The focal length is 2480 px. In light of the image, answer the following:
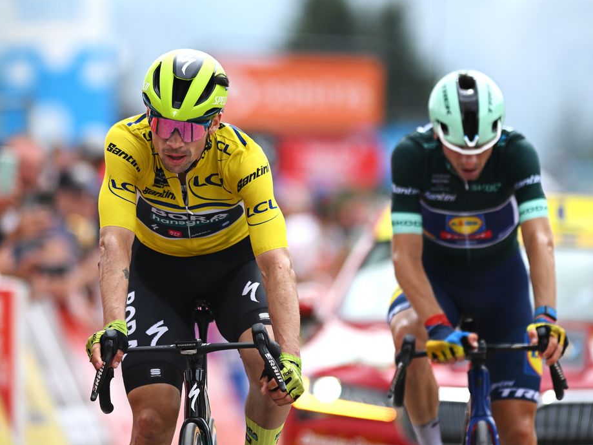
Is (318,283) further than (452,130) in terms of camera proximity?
Yes

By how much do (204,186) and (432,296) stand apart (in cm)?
166

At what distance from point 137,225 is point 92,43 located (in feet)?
101

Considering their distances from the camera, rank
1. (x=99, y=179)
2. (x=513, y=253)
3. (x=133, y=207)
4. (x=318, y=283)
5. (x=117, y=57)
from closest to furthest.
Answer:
(x=133, y=207), (x=513, y=253), (x=99, y=179), (x=318, y=283), (x=117, y=57)

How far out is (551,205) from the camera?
16.9 metres

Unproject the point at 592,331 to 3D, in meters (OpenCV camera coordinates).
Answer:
(1.75, 0.64, 14.70)

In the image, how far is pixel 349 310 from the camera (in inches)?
614

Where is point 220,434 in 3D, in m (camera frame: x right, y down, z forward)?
(-0.70, 1.95, 22.79)

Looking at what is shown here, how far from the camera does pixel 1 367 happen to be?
1639 centimetres

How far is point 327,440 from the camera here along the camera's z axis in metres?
13.6

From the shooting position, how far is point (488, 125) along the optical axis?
11671 mm

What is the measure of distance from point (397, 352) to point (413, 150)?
1.00 m

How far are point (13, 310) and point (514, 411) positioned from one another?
5.43 meters

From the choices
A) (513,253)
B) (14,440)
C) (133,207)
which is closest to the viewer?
(133,207)

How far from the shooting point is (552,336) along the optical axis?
35.7 ft

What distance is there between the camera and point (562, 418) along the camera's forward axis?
13.5 metres

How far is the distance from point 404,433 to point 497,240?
56.5 inches

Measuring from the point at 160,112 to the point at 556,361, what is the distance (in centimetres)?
231

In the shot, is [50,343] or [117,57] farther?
[117,57]

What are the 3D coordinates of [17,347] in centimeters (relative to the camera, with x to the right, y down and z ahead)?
(-187, 84, 1666)

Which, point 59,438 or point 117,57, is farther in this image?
point 117,57

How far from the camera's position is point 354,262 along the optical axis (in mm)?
16425

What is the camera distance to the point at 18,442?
52.9ft
